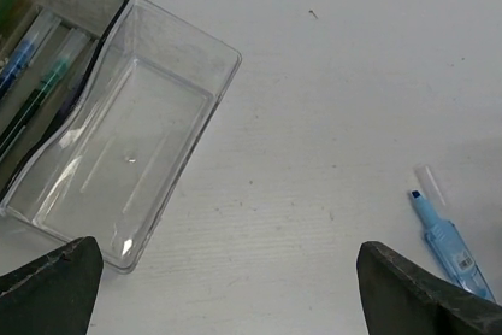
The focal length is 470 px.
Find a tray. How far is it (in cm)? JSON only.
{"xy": [187, 151], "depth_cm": 35.5}
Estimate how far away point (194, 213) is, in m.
0.346
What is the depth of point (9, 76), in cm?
32.4
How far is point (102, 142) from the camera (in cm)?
34.1
